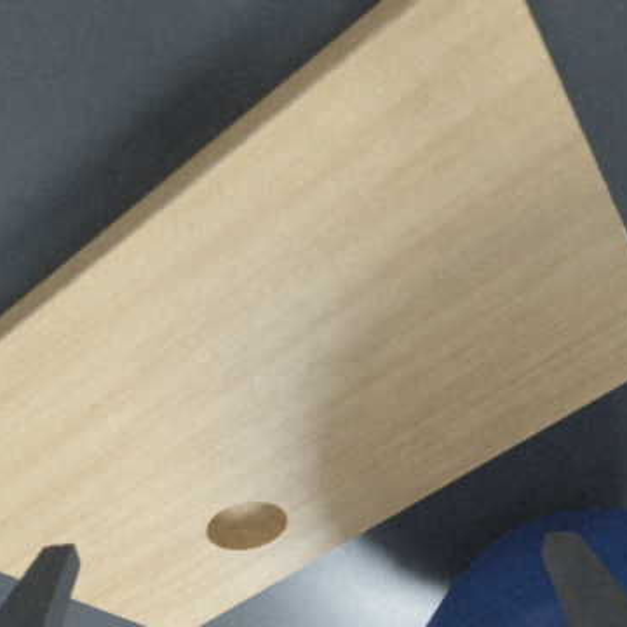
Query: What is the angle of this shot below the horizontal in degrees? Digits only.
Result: 50
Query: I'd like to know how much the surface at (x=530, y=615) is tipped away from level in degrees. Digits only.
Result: 64
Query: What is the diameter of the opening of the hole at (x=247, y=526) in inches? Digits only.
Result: 0.8
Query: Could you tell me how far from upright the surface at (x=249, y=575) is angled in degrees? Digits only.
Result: 90
